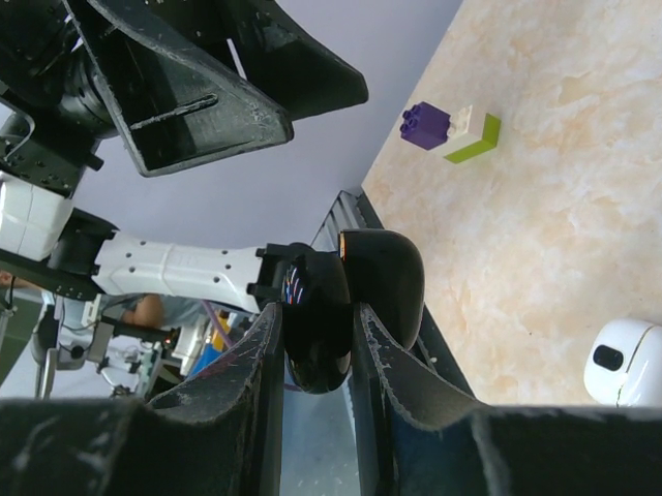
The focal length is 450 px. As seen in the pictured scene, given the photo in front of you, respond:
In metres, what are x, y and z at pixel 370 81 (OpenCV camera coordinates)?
(0.065, -0.272, 0.728)

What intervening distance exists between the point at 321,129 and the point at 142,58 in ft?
1.901

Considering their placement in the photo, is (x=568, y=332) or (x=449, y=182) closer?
(x=568, y=332)

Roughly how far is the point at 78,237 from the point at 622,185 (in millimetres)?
537

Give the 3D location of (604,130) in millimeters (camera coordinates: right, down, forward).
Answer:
(209, -89, 337)

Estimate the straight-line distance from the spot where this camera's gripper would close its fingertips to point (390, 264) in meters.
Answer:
0.028

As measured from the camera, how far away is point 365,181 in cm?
74.1

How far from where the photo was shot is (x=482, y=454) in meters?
0.035

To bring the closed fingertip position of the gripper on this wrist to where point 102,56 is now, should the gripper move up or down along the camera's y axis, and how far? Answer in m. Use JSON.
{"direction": "up", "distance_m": 0.103}

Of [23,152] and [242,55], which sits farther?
[23,152]

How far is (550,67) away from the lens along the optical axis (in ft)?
1.371

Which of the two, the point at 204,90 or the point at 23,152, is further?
the point at 23,152

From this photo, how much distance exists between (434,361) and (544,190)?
0.611ft

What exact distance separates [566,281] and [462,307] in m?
0.110

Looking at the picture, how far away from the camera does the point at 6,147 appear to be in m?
0.307

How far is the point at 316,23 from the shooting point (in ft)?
2.204

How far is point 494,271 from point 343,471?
281mm

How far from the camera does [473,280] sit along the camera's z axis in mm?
418

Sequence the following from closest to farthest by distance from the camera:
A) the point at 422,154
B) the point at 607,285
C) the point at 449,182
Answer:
the point at 607,285, the point at 449,182, the point at 422,154

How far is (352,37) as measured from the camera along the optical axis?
690mm

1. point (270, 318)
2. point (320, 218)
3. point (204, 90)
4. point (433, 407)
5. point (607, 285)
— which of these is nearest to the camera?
point (433, 407)

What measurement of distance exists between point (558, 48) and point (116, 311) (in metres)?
0.835

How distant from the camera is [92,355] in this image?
0.873 meters

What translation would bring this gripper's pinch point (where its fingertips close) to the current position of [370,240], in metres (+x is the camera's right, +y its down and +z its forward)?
(0.016, -0.024, 0.001)

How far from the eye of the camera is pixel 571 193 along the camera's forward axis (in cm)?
34.7

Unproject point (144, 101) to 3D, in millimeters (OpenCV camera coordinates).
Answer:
(-84, -66, 201)

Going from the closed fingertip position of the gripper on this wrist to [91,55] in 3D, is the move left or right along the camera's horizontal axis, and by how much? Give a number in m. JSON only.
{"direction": "left", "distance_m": 0.098}
